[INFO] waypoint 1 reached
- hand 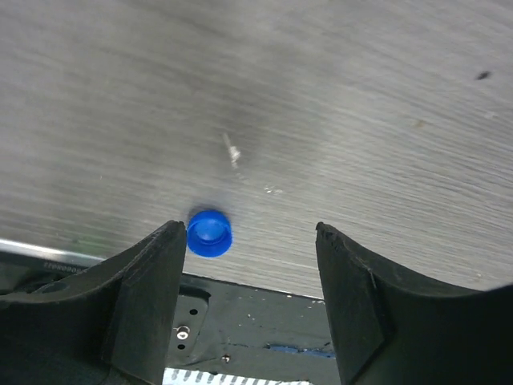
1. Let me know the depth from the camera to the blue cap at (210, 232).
approx. 21.4 cm
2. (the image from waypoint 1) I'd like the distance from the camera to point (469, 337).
approx. 5.0 cm
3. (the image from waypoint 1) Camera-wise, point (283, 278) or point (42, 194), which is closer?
point (42, 194)
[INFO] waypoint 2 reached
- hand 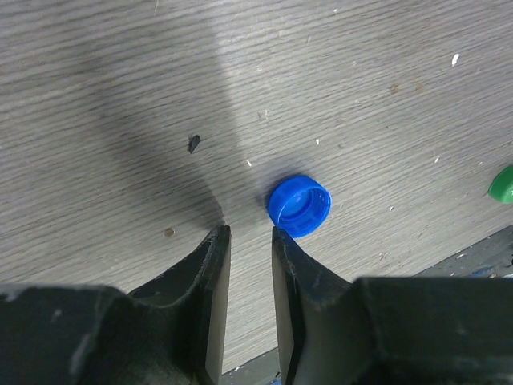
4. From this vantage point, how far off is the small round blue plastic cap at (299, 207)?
approx. 16.2 cm
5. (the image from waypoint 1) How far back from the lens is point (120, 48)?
approx. 16.2 cm
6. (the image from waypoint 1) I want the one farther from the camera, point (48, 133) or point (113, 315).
point (48, 133)
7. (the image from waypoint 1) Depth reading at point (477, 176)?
approx. 22.2 cm
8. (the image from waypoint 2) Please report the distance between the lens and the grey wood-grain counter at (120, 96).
approx. 10.2 cm
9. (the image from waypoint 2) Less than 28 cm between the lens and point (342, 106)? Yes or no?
yes
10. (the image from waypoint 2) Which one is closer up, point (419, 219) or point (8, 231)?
point (8, 231)
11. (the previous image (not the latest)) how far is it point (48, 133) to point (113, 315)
approx. 14.8 cm
